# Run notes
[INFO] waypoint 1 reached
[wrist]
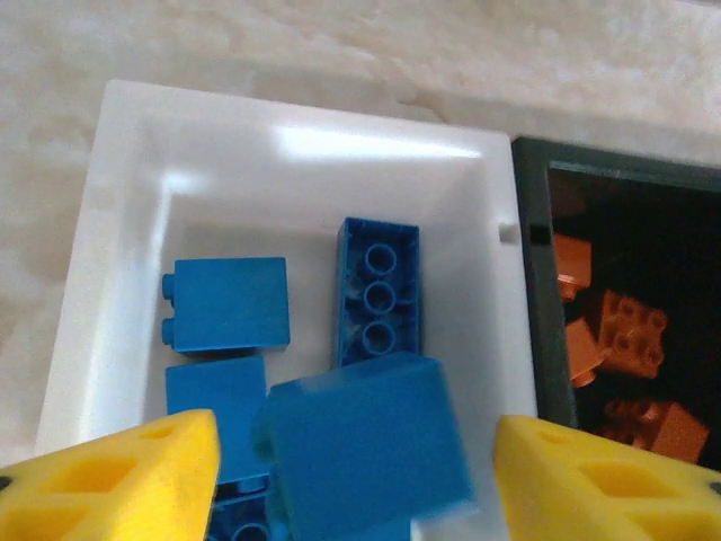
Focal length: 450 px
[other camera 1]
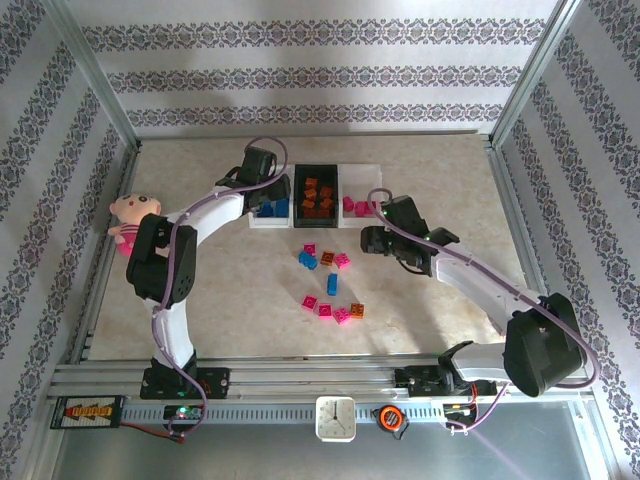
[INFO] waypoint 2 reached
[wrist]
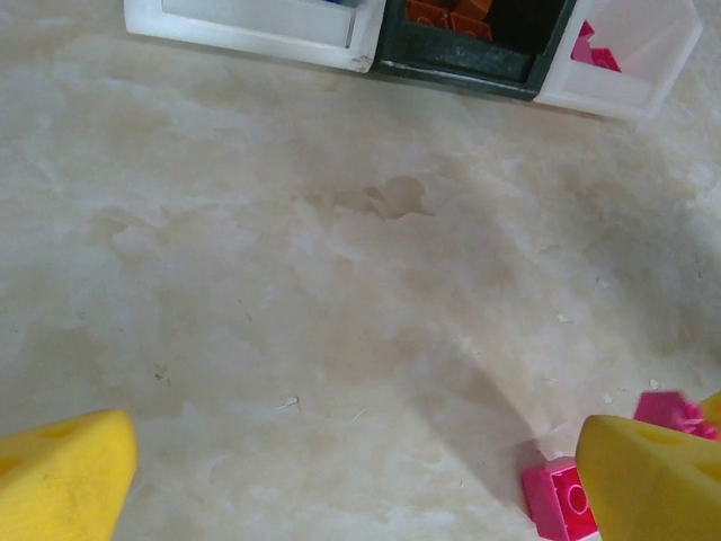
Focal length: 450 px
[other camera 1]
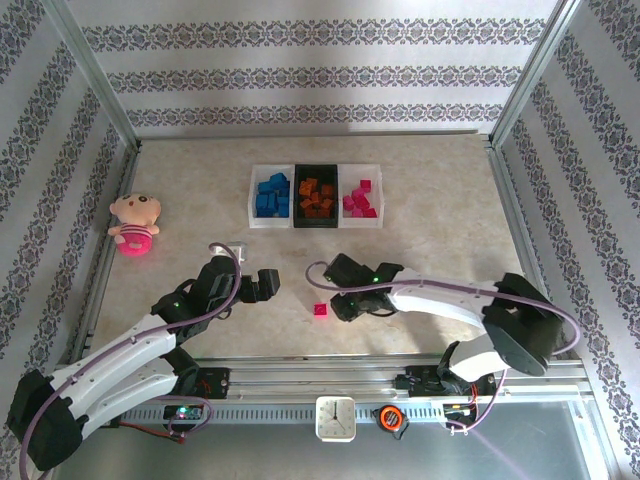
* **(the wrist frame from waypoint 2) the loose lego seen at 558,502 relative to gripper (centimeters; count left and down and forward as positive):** -10, +12, +7
